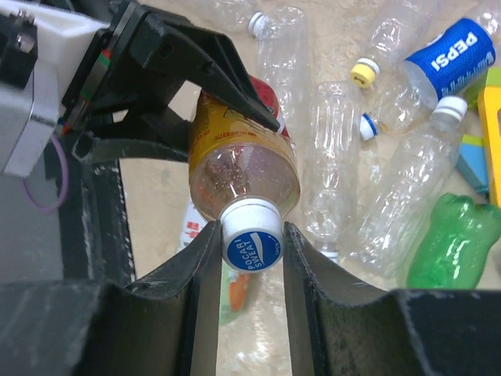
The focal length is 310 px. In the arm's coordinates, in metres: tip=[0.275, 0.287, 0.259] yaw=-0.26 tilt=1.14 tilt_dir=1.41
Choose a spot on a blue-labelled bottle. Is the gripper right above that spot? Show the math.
Blue-labelled bottle: pixel (450, 55)
Spot straight below the gripper: (298, 255)
Offset right in the image ≈ 0.180 m
Offset up in the image ≈ 0.209 m
Image right, in the arm's axes = (cos(yaw), sin(yaw)) = (cos(-0.26), sin(-0.26)) = (0.966, -0.257)
Image up, in the arm's axes = (-sin(yaw), cos(yaw)) = (0.257, 0.966)
Move = offset right × image right + offset up × image up = 0.180 × (0.966, -0.257) + 0.209 × (0.257, 0.966) = (0.228, 0.156) m
New position = tip + move = (0.275, 0.287) + (0.228, 0.156) = (0.503, 0.443) m
Distance to move = √(0.228² + 0.156²) = 0.276 m
Lined up (within 0.02 m)? 0.276 ≥ 0.02, so no
